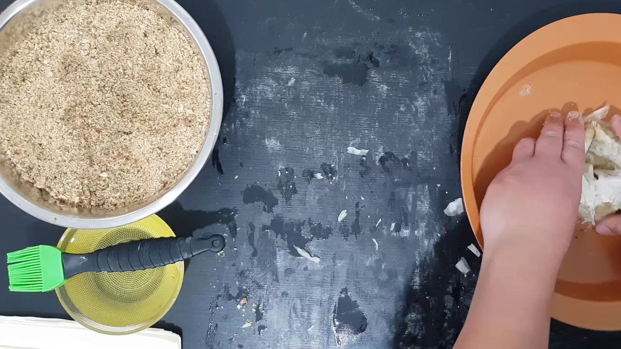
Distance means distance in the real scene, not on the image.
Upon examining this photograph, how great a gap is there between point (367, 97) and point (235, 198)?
0.90ft

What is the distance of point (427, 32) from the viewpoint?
69cm

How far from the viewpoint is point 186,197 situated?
701 mm

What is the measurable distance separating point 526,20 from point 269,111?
0.46 meters

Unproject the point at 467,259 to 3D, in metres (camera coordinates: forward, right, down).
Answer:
(0.69, 0.26, 0.14)

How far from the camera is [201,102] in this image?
0.64 metres

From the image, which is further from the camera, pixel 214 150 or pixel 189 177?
pixel 214 150

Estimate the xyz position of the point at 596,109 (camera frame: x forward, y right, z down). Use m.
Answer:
(0.67, 0.47, -0.11)

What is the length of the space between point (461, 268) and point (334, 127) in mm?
310

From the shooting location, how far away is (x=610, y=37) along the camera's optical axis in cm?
61

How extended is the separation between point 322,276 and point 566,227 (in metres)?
0.38

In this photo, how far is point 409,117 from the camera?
69 cm

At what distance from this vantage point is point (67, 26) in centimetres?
64

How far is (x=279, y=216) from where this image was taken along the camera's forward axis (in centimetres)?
69

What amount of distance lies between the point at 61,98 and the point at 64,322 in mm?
356

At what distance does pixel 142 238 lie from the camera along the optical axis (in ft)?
2.26

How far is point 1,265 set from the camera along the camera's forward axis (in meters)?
0.71

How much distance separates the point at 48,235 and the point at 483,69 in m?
0.76

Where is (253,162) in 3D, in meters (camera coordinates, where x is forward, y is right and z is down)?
(0.70, -0.09, -0.02)
